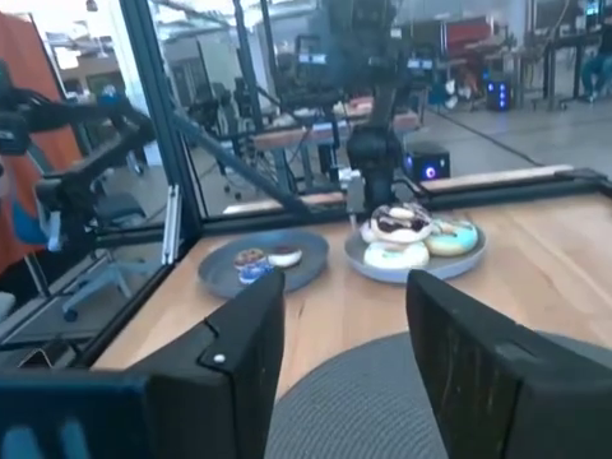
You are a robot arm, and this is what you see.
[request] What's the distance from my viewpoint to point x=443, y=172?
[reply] 269.9 cm
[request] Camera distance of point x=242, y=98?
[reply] 243.2 cm
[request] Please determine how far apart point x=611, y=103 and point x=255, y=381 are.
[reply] 518.0 cm
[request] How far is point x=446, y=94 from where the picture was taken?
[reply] 435.2 cm
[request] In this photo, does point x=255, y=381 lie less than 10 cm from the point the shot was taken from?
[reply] Yes
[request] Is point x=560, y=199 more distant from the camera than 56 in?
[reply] No
